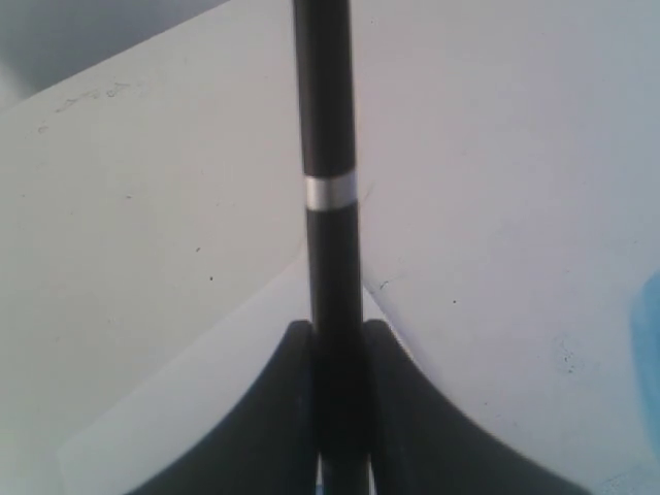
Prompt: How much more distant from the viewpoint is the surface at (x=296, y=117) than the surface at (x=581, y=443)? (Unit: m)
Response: approximately 0.112 meters

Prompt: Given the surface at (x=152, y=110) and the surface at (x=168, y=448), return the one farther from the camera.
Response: the surface at (x=152, y=110)

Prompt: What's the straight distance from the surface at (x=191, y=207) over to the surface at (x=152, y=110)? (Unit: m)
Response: approximately 0.095 meters

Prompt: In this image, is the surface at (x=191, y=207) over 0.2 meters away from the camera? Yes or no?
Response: yes

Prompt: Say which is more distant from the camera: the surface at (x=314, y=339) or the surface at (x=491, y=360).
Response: the surface at (x=491, y=360)

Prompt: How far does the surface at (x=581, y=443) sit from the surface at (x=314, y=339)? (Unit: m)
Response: approximately 0.175 meters

